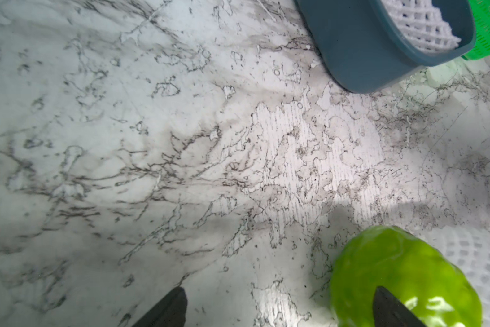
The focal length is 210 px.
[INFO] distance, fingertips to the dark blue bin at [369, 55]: 0.161 m
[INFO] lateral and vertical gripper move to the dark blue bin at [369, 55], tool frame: 0.068 m right / 0.095 m up
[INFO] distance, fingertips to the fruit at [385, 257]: 0.060 m
